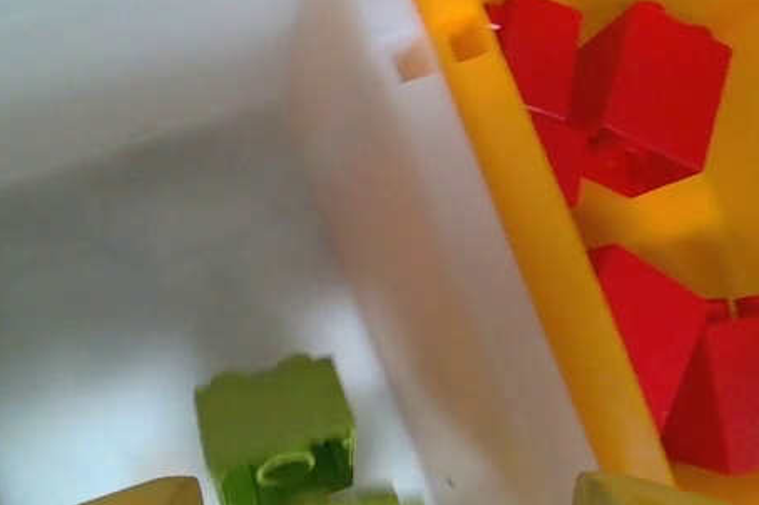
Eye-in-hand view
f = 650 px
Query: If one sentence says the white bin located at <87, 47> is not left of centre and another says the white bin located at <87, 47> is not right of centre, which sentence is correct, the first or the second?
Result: the second
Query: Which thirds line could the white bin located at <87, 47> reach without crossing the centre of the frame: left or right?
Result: left
